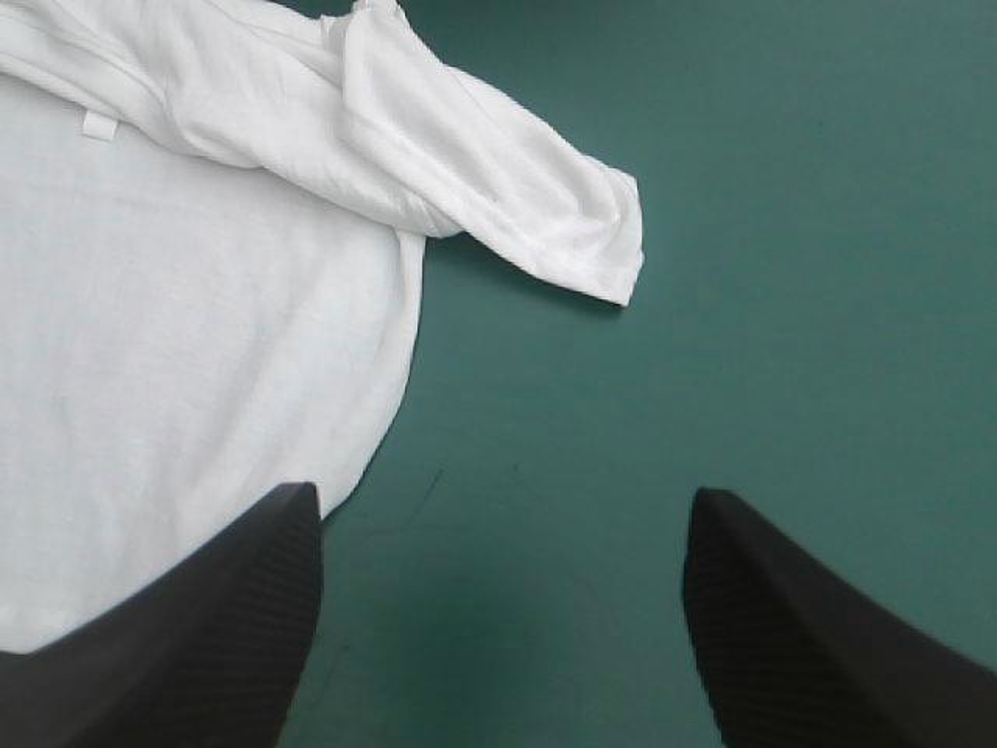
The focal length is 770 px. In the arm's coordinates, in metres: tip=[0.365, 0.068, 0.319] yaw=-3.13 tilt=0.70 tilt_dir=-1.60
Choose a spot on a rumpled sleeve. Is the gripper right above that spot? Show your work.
Rumpled sleeve: pixel (530, 204)
Where the gripper would land: (474, 583)
Error right in the image ≈ 0.021 m
Error up in the image ≈ 0.175 m
Image right, in the arm's axes = (cos(yaw), sin(yaw)) = (cos(-3.13), sin(-3.13)) = (-1.000, -0.012)
Image up, in the arm's axes = (-sin(yaw), cos(yaw)) = (0.012, -1.000)
Move = error right × image right + error up × image up = 0.021 × (-1.000, -0.012) + 0.175 × (0.012, -1.000) = (-0.019, -0.175) m
Target = tip + move = (0.365, 0.068) + (-0.019, -0.175) = (0.346, -0.107) m
Length of the move = √((-0.019)² + (-0.175)²) = 0.176 m
Lined up (within 0.02 m)? 0.176 ≥ 0.02, so no
